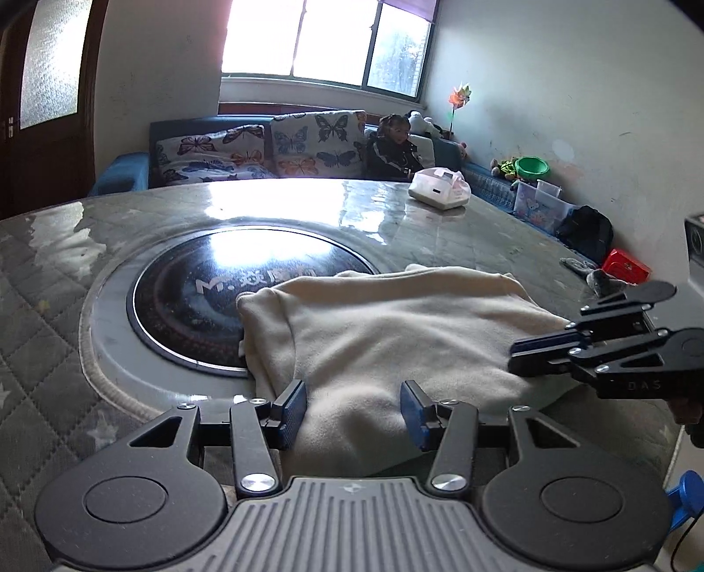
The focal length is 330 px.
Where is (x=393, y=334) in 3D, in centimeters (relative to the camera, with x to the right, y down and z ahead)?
(2.5, 1.5, 20.4)

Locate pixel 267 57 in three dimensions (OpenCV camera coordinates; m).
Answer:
(-0.704, -2.057, 2.016)

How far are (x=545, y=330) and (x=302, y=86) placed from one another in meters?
2.77

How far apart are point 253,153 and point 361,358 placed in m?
1.77

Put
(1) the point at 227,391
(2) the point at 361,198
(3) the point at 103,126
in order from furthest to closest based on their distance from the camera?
1. (3) the point at 103,126
2. (2) the point at 361,198
3. (1) the point at 227,391

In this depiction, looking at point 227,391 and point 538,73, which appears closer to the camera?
point 227,391

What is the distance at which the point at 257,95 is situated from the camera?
2.08 meters

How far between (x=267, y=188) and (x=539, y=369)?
49.3 centimetres

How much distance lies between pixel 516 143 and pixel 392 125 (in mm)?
1077

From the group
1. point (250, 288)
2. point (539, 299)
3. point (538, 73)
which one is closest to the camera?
point (250, 288)

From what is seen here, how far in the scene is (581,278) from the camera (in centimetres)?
44.5

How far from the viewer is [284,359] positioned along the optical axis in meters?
0.18

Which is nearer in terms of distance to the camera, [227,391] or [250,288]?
[227,391]

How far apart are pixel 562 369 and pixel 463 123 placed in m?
3.02

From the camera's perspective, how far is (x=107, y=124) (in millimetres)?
1221

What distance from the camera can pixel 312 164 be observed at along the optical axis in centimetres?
178.0

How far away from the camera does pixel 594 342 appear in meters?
0.18

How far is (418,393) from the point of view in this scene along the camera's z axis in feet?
0.41

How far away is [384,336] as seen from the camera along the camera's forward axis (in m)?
0.20

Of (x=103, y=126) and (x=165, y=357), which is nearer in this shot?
(x=165, y=357)

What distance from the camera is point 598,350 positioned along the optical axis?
153 mm

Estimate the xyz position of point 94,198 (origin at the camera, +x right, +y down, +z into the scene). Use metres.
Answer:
(-0.447, -0.192, 0.407)

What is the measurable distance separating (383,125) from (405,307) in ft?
6.62
